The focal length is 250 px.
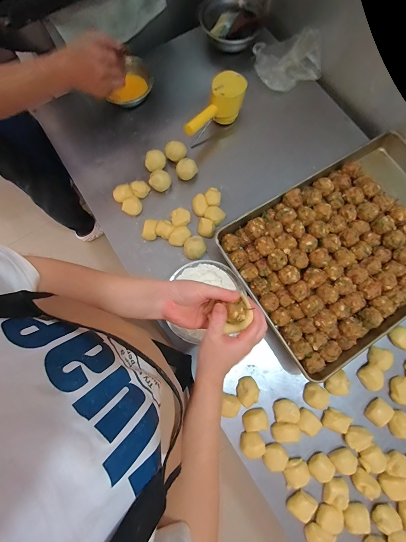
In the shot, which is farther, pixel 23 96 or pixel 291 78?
pixel 291 78

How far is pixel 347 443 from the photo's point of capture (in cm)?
53.5

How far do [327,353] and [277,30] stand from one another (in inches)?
37.48

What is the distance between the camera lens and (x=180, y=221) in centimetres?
64.5

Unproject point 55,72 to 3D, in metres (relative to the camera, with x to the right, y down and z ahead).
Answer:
(-0.282, -0.379, 0.468)

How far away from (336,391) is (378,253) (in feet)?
1.09

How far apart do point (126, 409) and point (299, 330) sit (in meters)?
0.42

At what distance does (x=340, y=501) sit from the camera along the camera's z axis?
508mm

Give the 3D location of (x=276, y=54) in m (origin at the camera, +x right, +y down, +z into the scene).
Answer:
(0.215, -0.634, 0.719)

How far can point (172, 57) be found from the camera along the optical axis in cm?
78.0

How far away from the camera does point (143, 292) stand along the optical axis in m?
0.37

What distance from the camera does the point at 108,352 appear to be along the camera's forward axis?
0.26 metres

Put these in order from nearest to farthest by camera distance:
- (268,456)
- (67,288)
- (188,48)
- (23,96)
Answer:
(67,288)
(23,96)
(268,456)
(188,48)

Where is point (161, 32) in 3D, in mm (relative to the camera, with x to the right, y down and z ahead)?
(-136, -768, 792)

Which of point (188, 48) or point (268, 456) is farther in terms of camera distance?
point (188, 48)

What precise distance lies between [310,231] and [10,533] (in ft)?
2.06

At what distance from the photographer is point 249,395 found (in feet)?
1.80

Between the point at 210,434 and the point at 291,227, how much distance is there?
0.46 metres

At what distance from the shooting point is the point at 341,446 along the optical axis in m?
0.55

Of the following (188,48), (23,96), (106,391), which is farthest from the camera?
(188,48)

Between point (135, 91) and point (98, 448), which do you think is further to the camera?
point (135, 91)

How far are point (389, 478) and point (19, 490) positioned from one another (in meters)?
0.70

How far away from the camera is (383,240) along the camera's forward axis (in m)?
0.58
